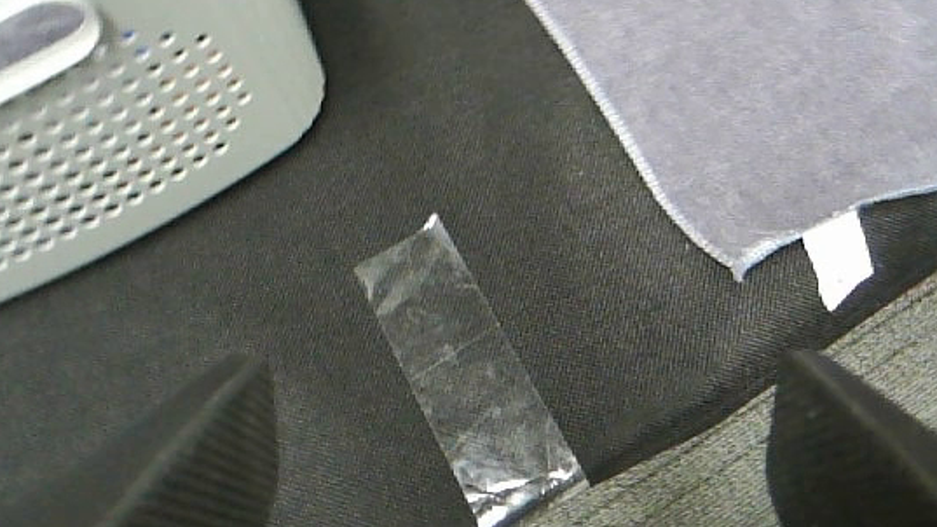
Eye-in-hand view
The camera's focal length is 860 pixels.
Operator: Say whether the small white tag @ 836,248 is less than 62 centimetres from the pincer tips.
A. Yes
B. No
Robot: A. Yes
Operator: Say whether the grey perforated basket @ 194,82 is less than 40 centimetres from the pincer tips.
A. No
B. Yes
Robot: B. Yes
